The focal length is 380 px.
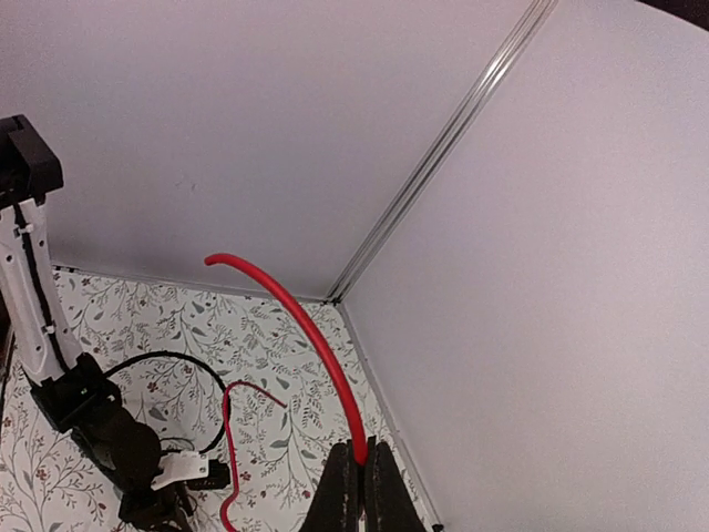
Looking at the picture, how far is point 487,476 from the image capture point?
0.566 meters

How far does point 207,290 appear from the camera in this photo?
76.1 centimetres

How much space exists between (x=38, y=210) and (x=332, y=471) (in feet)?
1.011

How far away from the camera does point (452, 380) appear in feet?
2.206

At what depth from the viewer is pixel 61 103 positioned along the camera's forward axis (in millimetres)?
436

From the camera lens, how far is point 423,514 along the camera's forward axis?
614mm

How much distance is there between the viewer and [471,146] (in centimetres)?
72.0

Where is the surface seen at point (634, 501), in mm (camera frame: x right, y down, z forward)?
(394, 337, 358)

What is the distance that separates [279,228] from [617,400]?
703 millimetres

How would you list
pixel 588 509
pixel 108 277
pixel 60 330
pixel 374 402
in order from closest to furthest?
pixel 60 330
pixel 588 509
pixel 108 277
pixel 374 402

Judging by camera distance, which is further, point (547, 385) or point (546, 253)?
point (546, 253)

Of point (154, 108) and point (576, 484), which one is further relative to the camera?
point (154, 108)

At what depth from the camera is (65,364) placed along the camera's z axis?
0.285 meters

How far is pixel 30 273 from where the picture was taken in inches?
9.21

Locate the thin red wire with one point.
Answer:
[297, 316]

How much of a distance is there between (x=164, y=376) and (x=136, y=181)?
34.6cm

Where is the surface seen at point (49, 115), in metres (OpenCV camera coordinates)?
(-0.498, -0.239, 0.438)

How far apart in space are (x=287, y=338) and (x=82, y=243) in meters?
0.477
